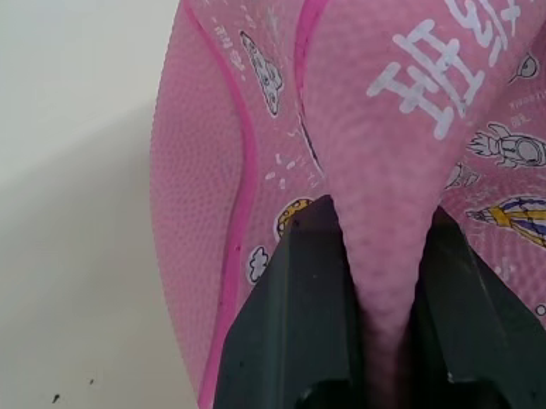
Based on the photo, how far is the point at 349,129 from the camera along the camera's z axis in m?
0.068

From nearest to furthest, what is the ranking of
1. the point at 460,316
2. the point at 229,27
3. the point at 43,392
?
the point at 460,316, the point at 229,27, the point at 43,392

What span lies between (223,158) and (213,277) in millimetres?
28

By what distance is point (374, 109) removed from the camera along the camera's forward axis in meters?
0.067

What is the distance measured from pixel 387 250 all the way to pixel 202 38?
82 mm

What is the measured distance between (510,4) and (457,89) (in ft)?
0.063

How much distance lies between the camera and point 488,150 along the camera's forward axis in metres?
0.139

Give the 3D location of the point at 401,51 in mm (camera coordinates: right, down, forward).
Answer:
(16, -19, 67)

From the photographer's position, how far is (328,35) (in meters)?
0.072

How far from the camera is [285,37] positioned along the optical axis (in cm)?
8.2

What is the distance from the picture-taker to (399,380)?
66mm

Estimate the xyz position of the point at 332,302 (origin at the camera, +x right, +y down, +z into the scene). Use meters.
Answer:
(0.007, 0.011, 0.063)

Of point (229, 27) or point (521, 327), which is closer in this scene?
point (521, 327)

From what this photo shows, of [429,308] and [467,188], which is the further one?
[467,188]

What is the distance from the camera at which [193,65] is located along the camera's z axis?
0.437ft

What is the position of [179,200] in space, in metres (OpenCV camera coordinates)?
(-0.023, -0.001, 0.143)

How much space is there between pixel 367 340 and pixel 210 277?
0.238ft

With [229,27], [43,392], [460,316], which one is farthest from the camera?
[43,392]

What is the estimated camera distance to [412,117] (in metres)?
0.066

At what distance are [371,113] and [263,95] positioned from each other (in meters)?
0.055

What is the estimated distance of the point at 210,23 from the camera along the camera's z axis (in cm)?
12.2

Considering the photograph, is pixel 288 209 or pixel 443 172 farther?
pixel 288 209
